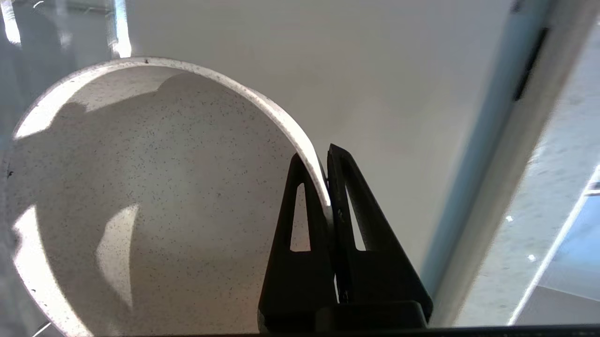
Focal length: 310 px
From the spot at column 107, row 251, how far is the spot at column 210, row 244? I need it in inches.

About 2.1 inches

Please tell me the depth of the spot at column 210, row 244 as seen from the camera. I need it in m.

About 0.174 metres

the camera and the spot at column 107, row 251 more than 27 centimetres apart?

No

